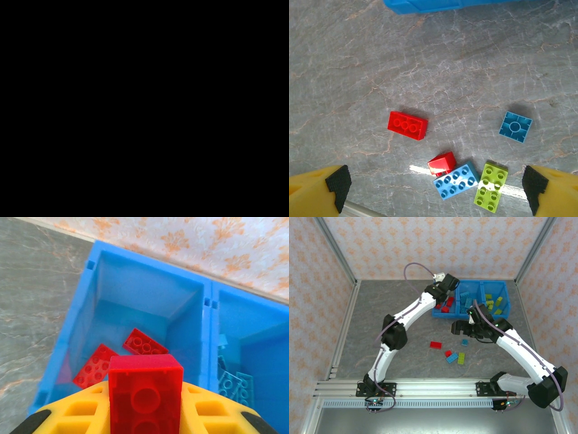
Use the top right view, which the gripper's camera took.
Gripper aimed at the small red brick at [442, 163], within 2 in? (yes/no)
No.
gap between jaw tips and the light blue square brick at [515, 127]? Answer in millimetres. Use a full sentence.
Right now, the light blue square brick at [515, 127] is 166 mm from the gripper tips.
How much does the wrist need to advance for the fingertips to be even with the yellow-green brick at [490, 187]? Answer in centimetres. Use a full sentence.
The yellow-green brick at [490, 187] lies ahead of the gripper tips, along the gripper axis, by 10.4 cm.
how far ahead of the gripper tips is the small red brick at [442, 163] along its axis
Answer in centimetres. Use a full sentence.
In the gripper's forward direction, the gap from the tips to the small red brick at [442, 163] measures 12.4 cm.
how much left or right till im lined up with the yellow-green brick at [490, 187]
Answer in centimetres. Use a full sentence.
The left-right offset of the yellow-green brick at [490, 187] with respect to the end effector is 7.8 cm right.
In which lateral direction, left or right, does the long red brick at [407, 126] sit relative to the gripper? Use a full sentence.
To reach the long red brick at [407, 126], the hand has to go left.
